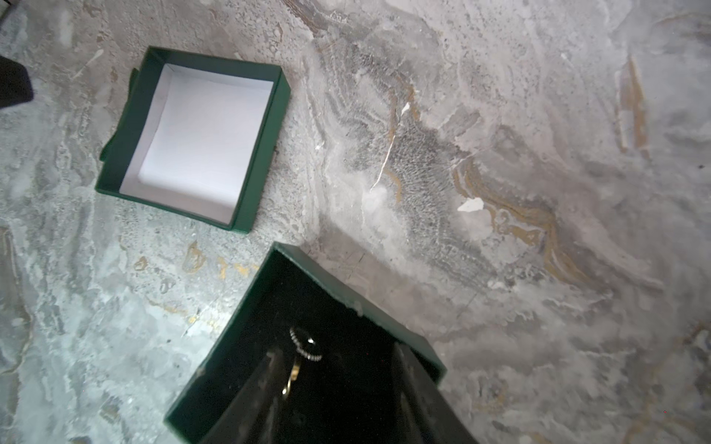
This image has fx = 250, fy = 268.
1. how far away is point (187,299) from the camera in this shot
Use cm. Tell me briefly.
The depth of point (187,299) is 14.0cm.
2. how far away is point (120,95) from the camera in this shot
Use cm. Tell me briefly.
The depth of point (120,95) is 16.9cm.
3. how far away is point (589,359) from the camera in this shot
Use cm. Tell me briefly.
The depth of point (589,359) is 11.3cm.
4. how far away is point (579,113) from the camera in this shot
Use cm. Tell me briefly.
The depth of point (579,113) is 13.1cm.
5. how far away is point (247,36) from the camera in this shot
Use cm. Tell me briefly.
The depth of point (247,36) is 16.5cm.
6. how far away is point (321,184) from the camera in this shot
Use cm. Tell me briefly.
The depth of point (321,184) is 14.2cm.
